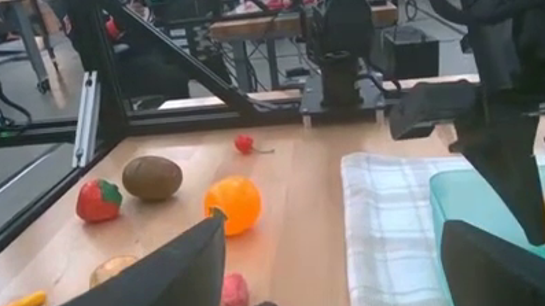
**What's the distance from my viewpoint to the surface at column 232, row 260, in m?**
0.385

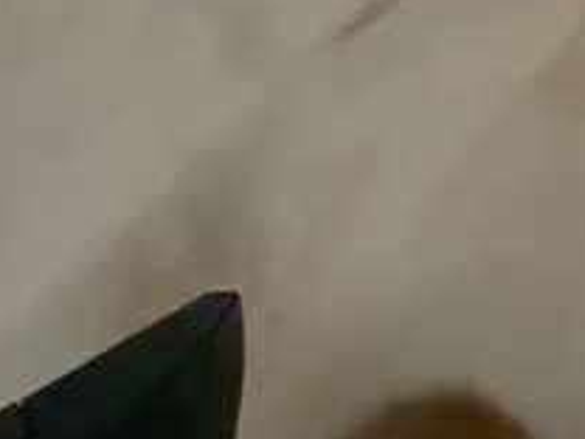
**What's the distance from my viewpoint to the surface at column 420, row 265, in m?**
0.222

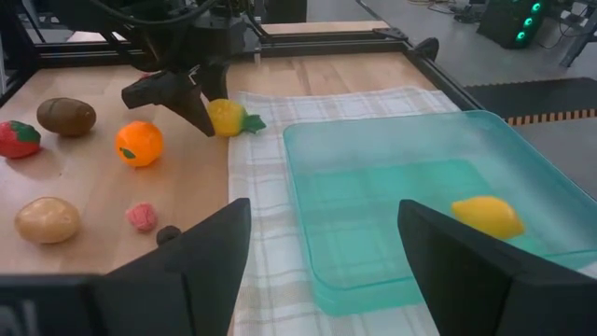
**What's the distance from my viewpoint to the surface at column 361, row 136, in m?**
0.352

